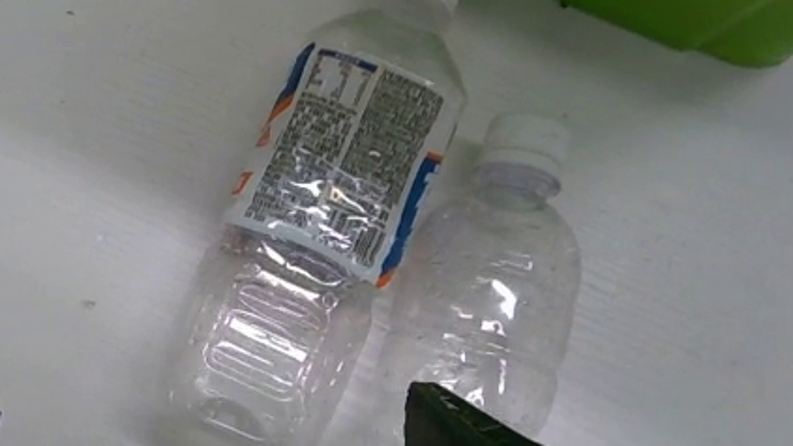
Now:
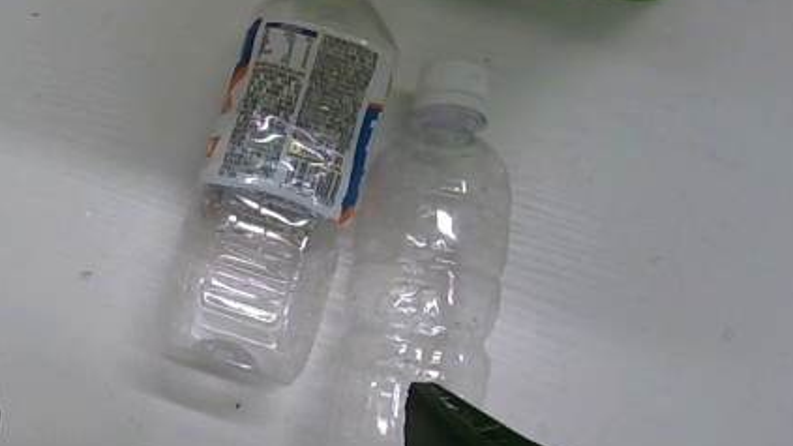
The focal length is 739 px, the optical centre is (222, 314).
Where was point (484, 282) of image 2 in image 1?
[539, 374]
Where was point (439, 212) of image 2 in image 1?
[495, 285]
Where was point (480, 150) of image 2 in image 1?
[550, 221]
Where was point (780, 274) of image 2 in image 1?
out of view
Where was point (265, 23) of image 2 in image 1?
[318, 50]
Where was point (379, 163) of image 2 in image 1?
[431, 222]
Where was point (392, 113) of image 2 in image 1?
[453, 166]
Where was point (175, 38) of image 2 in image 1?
[219, 55]
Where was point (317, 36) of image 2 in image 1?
[376, 71]
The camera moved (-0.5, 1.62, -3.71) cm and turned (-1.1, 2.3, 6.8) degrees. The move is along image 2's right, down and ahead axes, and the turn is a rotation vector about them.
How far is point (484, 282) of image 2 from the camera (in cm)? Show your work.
Same point in image 1: (539, 374)
Lens distortion: small
Corrected for the turn = (539, 374) rotated by (1.1, -2.3, -6.8) degrees = (508, 323)
Disparity in y = 323 − 282 = 41 px
Pixels from centre = 323 − 314 = 9 px
Depth = (focal length × move down − pixels from centre × move ahead) ÷ disparity = (739 × 1.62 − 9 × (-3.71)) ÷ 41 = (1197.18 − (-33.39)) ÷ 41 = 1230.57 ÷ 41 = 30.0 cm
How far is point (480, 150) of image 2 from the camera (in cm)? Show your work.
Same point in image 1: (550, 221)
Lens distortion: small
Corrected for the turn = (550, 221) rotated by (1.1, -2.3, -6.8) degrees = (502, 172)
Disparity in x = 502 − 480 = 22 px
Pixels from centre = 502 − 222 = 280 px
Depth = (focal length × move right − pixels from centre × move ahead) ÷ disparity = (739 × (-0.5) − 280 × (-3.71)) ÷ 22 = (-369.5 − (-1038.8)) ÷ 22 = 669.3 ÷ 22 = 30.4 cm
